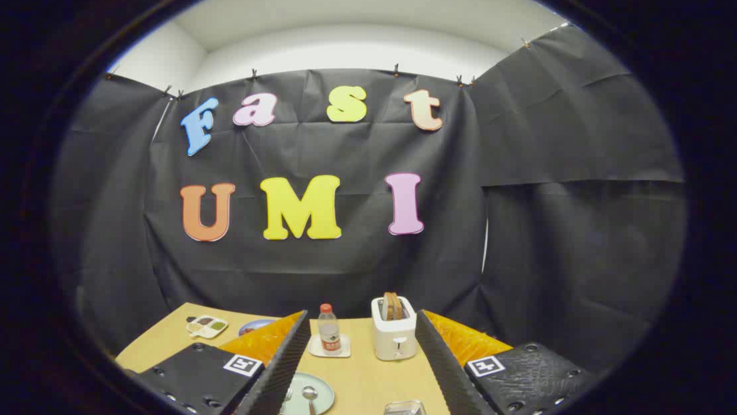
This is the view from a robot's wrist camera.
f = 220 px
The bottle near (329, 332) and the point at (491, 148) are 43.2 inches apart.
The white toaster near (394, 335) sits 18.3 inches from the camera.
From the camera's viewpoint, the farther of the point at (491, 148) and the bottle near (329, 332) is the point at (491, 148).
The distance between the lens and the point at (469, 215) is 37.5 inches.
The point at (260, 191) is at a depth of 35.0 inches.
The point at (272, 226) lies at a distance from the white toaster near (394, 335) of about 28.0 inches.
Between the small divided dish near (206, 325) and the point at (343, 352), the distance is 22.5 inches.
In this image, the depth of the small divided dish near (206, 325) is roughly 20.7 inches.
